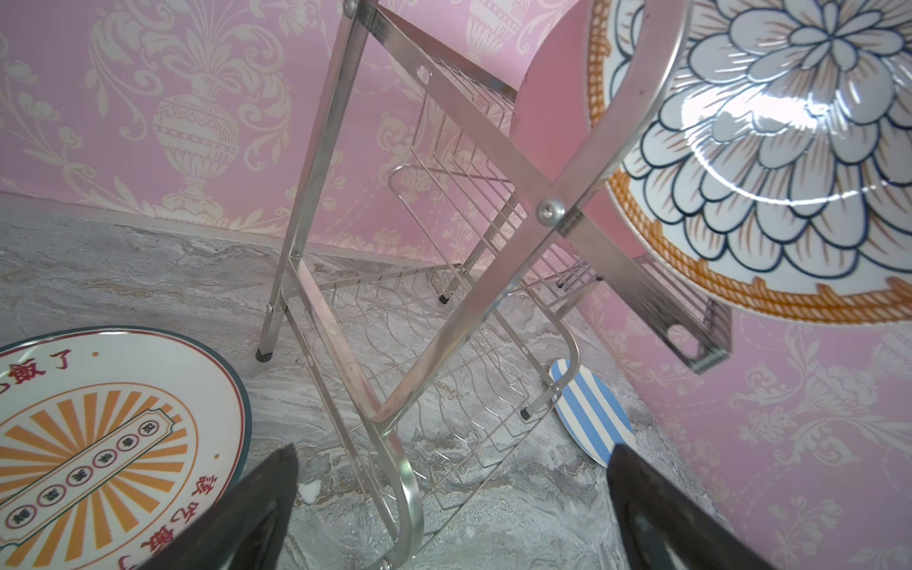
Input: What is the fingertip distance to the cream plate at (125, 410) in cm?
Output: Distance is 32.4cm.
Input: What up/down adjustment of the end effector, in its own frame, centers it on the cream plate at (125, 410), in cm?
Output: It's 12.2cm down in the gripper's frame.
